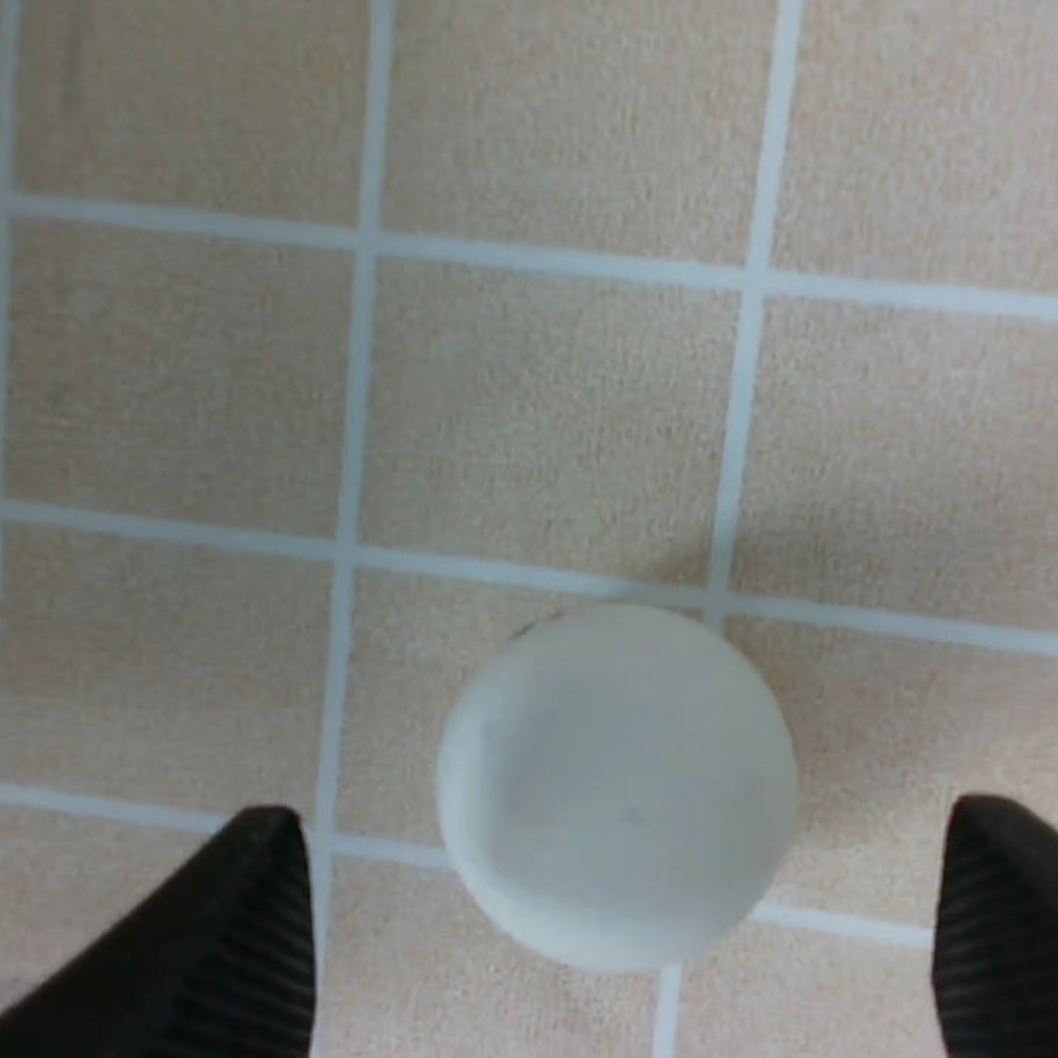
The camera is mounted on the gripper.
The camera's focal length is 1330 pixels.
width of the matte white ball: 3.7 centimeters
